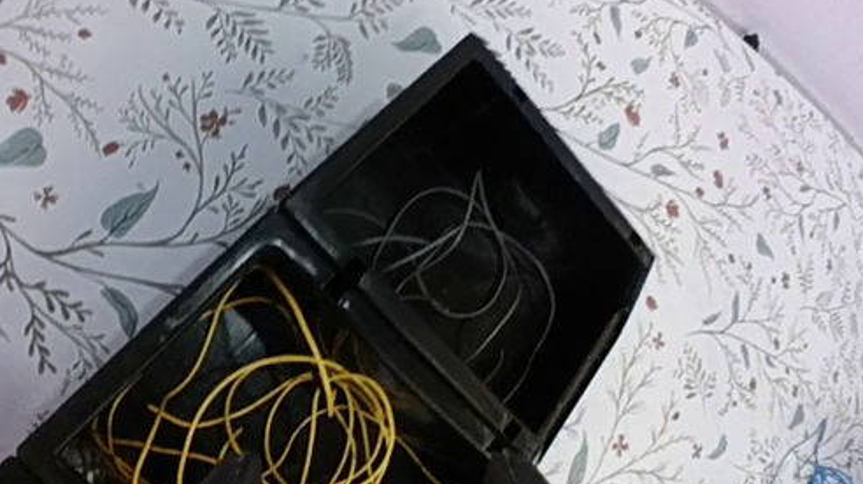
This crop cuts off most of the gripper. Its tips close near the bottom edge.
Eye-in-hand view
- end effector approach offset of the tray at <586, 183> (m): 0.17
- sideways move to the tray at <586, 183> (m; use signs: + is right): +0.10
